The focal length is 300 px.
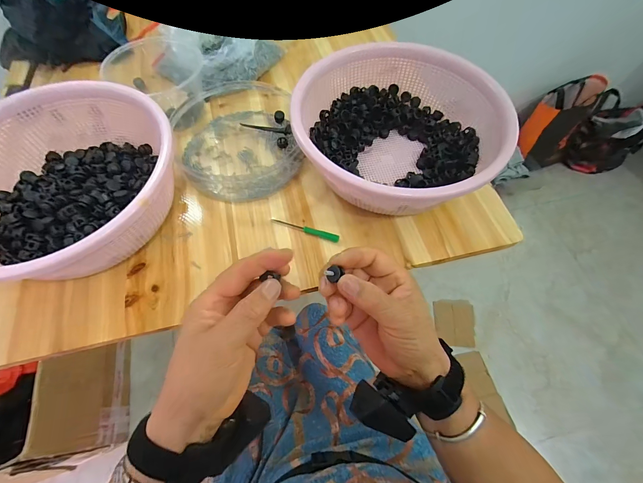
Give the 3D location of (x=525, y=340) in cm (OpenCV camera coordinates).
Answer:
(77.4, 37.6, 115.1)

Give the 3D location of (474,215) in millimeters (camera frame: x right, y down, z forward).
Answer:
(218, -37, 433)

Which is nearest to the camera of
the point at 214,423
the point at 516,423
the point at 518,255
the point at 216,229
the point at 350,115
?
the point at 214,423

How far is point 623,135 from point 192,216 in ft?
6.070

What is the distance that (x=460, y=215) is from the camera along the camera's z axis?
0.433 m

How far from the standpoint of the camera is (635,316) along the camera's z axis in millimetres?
1204

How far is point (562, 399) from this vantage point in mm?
1003

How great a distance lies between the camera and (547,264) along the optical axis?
1.304 m

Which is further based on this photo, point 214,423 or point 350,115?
point 350,115

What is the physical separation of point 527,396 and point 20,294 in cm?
132.3

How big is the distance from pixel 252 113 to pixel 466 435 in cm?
53.9

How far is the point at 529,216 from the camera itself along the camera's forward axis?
1427 millimetres

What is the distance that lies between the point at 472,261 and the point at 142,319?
1249mm

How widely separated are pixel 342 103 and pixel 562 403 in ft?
3.880

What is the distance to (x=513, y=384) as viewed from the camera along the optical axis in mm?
1040

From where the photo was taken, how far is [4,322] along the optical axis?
1.192 feet

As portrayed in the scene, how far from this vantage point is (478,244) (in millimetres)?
412

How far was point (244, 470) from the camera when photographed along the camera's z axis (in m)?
0.445

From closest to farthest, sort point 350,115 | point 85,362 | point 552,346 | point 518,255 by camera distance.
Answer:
point 350,115 → point 85,362 → point 552,346 → point 518,255

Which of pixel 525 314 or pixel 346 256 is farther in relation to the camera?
pixel 525 314

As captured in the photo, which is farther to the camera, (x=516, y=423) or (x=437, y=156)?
(x=516, y=423)

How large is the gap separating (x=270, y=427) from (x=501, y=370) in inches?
36.57

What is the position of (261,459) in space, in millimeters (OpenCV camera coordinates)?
(-89, 322, 450)
